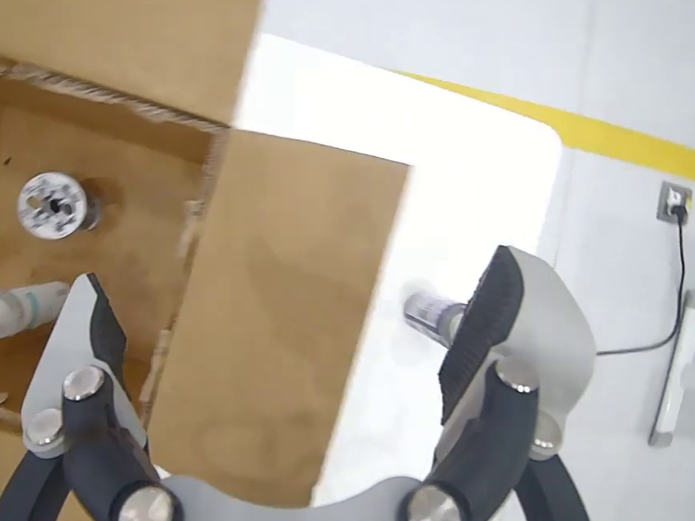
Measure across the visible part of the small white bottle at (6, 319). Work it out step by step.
Actual size ≈ 3.8 cm
Edges: (1, 290), (9, 336)
Size in pixels = √((9 − 1)² + (336 − 290)²) = 47 px
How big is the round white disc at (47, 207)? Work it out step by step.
Actual size ≈ 6.2 cm
Edges: (19, 217), (87, 193)
Size in pixels = √((87 − 19)² + (217 − 193)²) = 72 px
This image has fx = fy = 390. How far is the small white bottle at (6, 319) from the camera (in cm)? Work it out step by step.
Depth = focal length × actual size / size in pixels = 390 × 3.8 / 47 = 31.5 cm
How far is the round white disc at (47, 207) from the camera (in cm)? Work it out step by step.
Depth = focal length × actual size / size in pixels = 390 × 6.2 / 72 = 33.6 cm
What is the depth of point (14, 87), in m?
0.292
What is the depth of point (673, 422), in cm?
107.9
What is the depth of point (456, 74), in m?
1.045
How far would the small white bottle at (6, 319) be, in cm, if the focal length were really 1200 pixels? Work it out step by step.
Depth = focal length × actual size / size in pixels = 1200 × 3.8 / 47 = 97.0 cm
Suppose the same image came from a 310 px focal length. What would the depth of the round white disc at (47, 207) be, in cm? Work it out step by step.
Depth = focal length × actual size / size in pixels = 310 × 6.2 / 72 = 26.7 cm
